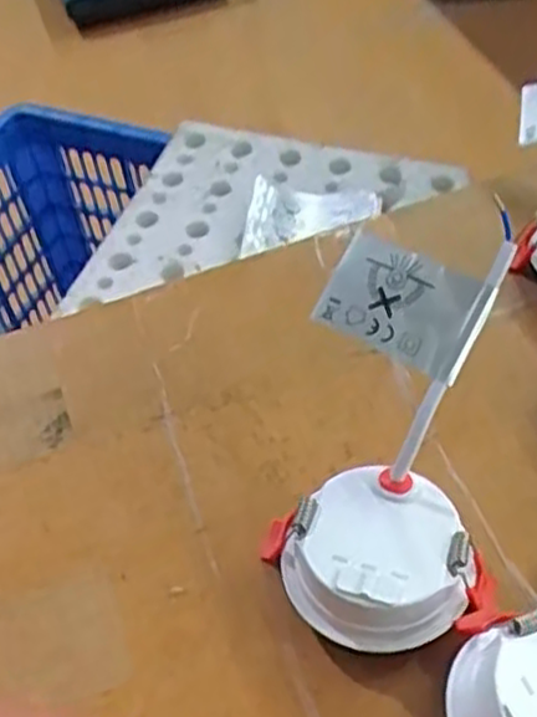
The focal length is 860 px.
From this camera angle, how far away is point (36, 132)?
3.651 ft

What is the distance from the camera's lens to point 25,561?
0.343 meters

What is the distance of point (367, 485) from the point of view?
0.325 metres

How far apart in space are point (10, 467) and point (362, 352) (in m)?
0.162

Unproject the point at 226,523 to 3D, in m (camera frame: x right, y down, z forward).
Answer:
(-0.017, 0.067, 0.348)

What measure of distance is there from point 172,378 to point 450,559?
0.513 ft

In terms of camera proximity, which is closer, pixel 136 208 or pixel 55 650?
pixel 55 650

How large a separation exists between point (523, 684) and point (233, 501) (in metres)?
0.138

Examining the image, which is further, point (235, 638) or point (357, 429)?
point (357, 429)

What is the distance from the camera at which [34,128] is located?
1101mm

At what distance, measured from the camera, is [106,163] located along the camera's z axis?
119.3 centimetres

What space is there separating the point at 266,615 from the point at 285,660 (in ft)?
0.060

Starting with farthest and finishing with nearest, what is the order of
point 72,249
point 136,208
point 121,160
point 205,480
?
point 72,249
point 121,160
point 136,208
point 205,480

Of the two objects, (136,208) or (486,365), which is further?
(136,208)

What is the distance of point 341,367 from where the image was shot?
0.388 m

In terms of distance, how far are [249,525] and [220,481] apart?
0.079 ft

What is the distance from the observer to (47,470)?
0.371 m

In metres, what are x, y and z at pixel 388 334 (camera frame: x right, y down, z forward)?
(0.044, -0.009, 0.316)

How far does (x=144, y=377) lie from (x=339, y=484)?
0.113 meters

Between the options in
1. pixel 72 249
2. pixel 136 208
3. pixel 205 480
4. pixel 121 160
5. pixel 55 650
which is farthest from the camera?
pixel 72 249

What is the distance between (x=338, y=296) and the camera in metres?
0.321

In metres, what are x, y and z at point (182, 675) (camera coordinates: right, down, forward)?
(-0.032, 0.118, 0.315)

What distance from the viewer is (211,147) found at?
40.74 inches
